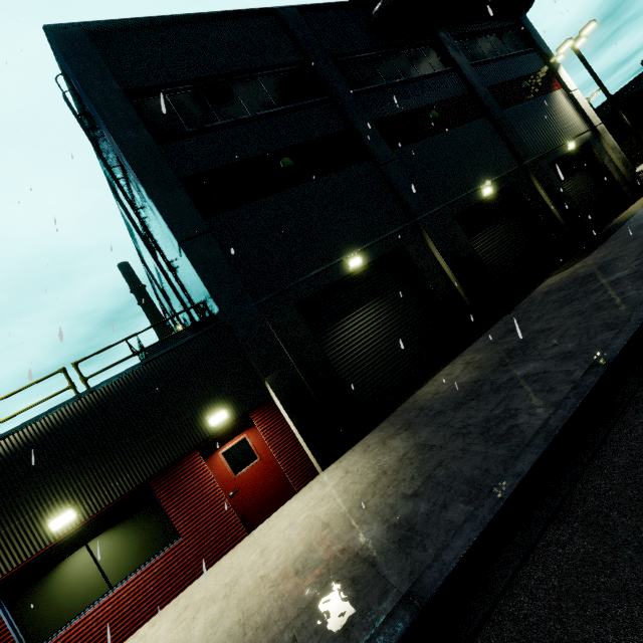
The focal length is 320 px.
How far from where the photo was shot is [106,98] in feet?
30.7

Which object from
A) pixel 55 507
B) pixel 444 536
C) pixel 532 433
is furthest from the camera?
pixel 55 507

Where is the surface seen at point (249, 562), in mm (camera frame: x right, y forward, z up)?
(-1461, 6539, -4894)

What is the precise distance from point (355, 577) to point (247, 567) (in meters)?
3.05

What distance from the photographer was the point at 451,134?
14.5 metres

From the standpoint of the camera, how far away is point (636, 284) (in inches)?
312

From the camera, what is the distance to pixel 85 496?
7.05 meters

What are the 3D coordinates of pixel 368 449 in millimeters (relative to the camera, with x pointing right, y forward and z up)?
(1200, 8258, -3290)

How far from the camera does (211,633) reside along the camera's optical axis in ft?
17.0

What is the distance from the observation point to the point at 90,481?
7148 millimetres

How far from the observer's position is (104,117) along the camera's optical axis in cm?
920

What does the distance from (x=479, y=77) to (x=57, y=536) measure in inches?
940

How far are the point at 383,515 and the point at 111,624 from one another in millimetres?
6318

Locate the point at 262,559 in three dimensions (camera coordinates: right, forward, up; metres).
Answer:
(-1.16, 6.35, -4.69)

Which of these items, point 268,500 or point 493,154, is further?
point 493,154

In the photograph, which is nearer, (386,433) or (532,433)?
(532,433)

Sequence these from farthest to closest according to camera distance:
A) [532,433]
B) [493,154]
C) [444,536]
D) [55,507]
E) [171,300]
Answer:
[171,300], [493,154], [55,507], [532,433], [444,536]

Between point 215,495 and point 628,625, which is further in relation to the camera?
point 215,495

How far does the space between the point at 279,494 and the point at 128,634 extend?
3.95 m

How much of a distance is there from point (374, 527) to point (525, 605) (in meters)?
2.40

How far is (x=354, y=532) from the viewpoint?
17.7 ft

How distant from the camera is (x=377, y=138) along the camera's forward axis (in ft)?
41.4

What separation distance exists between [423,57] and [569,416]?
58.4 ft
